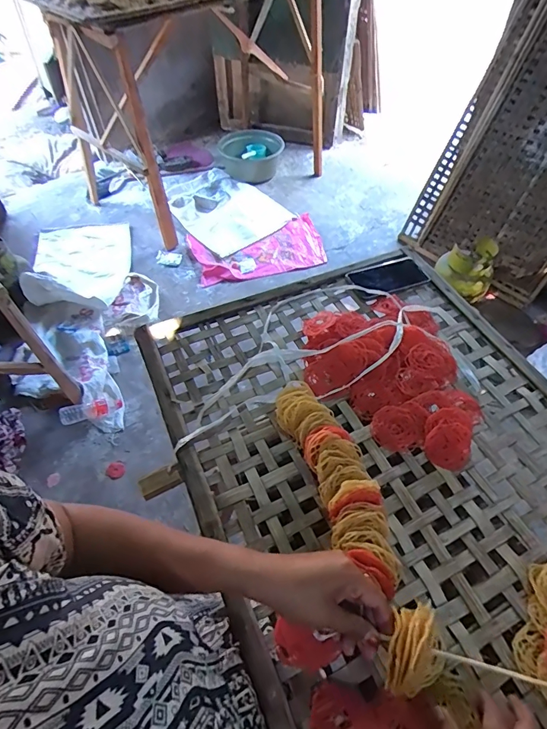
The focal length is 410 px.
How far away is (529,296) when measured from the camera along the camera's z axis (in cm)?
204.4

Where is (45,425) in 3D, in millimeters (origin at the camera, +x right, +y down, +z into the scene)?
(-956, 256, 1718)

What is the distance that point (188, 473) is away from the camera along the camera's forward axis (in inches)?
22.24

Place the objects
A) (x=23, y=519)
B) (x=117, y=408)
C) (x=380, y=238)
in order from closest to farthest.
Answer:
1. (x=23, y=519)
2. (x=117, y=408)
3. (x=380, y=238)

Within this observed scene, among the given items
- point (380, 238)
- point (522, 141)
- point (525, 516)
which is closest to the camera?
point (525, 516)

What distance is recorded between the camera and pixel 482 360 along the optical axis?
704 mm

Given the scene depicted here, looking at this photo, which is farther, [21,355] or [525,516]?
[21,355]

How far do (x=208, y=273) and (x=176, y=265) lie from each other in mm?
271

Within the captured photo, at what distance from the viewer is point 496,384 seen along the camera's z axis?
0.670m

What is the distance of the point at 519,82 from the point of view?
1889 millimetres

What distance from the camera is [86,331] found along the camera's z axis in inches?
77.81

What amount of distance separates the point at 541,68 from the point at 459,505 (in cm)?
218.7

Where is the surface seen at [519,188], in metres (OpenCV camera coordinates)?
(1.182, -0.846, 1.964)

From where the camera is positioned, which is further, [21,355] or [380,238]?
[380,238]

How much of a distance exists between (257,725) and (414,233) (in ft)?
7.922

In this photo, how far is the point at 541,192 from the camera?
6.293 ft

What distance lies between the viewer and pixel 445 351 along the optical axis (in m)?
0.686

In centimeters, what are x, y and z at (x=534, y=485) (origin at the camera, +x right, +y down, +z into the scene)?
(36.1, 16.7, 56.5)

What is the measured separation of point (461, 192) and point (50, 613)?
7.880 feet

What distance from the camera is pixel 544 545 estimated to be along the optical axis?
518mm

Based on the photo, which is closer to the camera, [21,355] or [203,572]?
[203,572]

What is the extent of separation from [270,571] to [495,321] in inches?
80.16

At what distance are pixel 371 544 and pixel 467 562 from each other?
0.473ft
